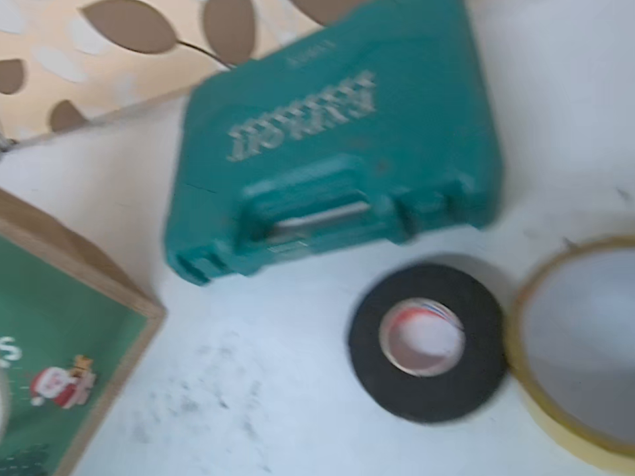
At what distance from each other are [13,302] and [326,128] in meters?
0.248

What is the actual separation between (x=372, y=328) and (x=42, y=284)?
228 millimetres

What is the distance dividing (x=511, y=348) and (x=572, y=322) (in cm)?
5.6

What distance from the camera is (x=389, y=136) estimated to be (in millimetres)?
305

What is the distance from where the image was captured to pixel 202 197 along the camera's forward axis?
35.2 centimetres

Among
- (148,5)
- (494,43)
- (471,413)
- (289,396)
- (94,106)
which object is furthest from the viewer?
(94,106)

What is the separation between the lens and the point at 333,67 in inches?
14.01

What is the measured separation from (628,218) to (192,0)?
1.326 feet

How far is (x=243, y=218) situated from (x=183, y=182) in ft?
0.237

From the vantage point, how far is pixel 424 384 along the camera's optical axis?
0.261 meters

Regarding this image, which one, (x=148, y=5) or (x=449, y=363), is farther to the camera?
(x=148, y=5)

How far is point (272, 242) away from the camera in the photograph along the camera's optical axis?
326 mm

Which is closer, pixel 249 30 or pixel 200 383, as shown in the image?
pixel 200 383

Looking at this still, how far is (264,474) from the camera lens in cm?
28.4

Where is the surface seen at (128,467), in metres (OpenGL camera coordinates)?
(-0.149, -0.170, -0.322)

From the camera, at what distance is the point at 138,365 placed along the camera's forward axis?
0.366m

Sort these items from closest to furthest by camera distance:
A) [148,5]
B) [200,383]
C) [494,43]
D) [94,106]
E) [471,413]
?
[471,413] < [200,383] < [494,43] < [148,5] < [94,106]

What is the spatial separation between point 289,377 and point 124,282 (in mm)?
162

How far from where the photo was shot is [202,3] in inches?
17.98

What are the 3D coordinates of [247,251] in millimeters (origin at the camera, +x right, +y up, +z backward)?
(-53, -10, -331)

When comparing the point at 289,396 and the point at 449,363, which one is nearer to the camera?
the point at 449,363

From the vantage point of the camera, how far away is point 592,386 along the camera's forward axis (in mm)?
252

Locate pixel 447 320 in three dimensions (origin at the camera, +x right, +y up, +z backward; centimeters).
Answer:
(7.1, -4.6, -27.9)
